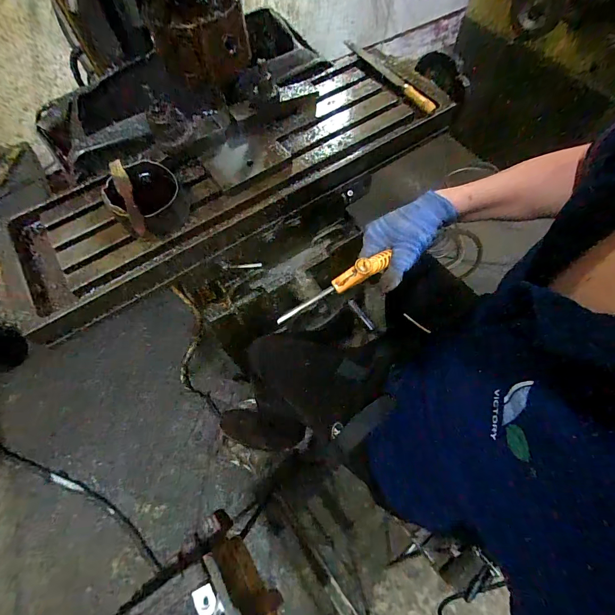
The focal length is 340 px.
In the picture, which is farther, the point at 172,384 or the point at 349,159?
the point at 172,384

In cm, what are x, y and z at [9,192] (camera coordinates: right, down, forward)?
(-108.2, -41.9, 124.0)

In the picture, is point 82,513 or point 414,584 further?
point 82,513

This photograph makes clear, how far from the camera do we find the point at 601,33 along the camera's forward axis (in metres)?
1.056

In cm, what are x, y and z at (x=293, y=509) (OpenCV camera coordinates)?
(-4.6, 66.3, 111.8)

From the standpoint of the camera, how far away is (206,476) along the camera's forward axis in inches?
45.68

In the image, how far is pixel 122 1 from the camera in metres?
0.609

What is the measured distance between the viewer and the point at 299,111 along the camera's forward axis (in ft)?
2.097

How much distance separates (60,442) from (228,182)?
4.040 ft

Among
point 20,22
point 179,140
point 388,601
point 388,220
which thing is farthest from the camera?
point 20,22

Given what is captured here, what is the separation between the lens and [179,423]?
49.10 inches

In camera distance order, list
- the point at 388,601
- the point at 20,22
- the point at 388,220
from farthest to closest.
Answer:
the point at 20,22 → the point at 388,601 → the point at 388,220

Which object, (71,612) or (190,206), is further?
(71,612)

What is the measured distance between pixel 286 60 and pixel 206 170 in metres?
0.301

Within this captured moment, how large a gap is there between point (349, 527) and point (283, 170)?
3.600 ft

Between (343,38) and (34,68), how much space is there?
152.1 cm

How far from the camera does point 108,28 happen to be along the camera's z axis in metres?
0.664

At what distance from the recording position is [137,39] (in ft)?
2.244

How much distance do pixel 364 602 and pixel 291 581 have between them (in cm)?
22.0

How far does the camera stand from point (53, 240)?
0.552 metres

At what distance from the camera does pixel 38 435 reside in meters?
1.240

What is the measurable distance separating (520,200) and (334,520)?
109.3 cm

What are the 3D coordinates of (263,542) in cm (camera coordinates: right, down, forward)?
(-13.7, 73.6, 106.7)
